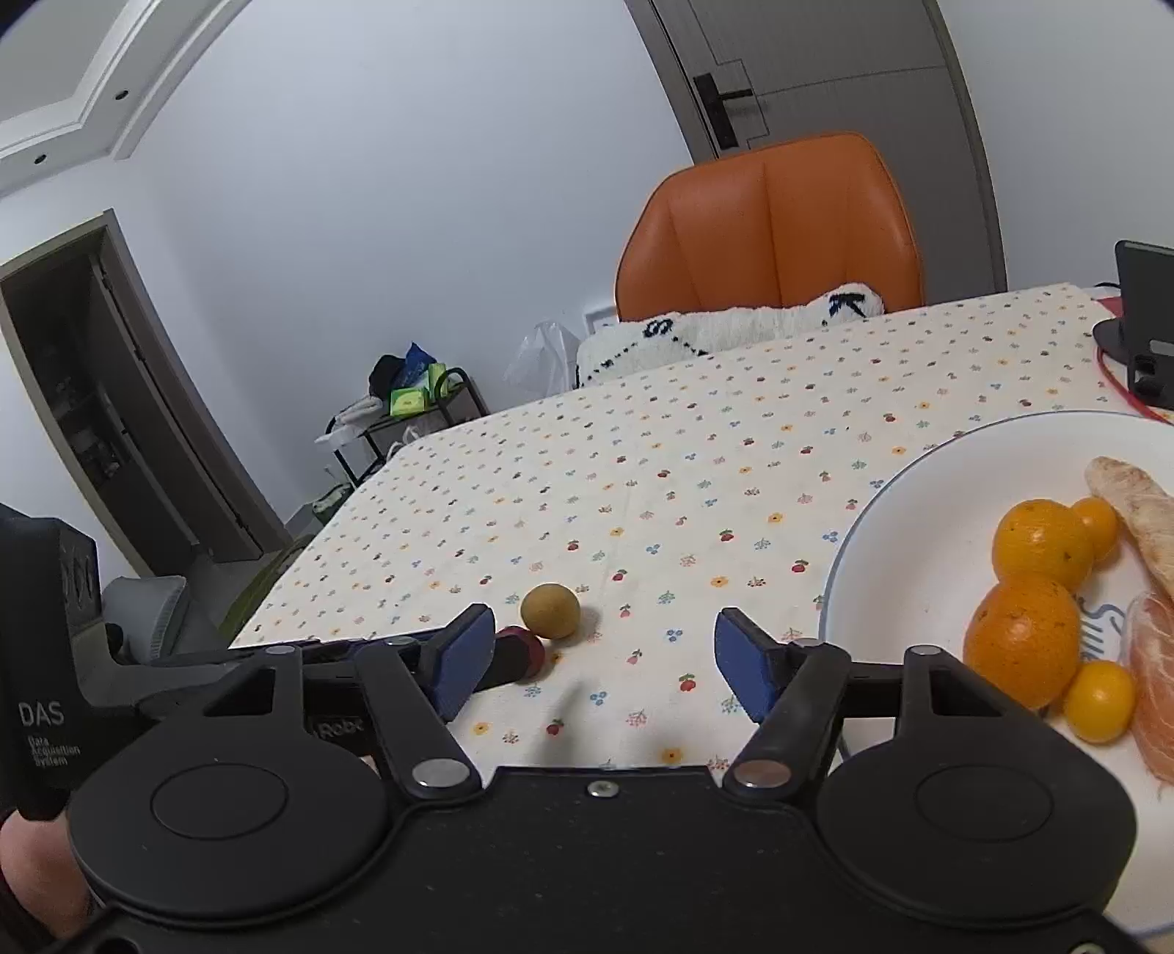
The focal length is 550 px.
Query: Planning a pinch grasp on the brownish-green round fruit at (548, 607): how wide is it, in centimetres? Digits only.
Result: 2.7
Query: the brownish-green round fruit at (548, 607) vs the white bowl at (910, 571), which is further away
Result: brownish-green round fruit
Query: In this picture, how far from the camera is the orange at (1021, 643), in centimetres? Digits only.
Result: 11.4
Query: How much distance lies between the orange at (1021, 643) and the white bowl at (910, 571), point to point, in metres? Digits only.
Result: 0.061
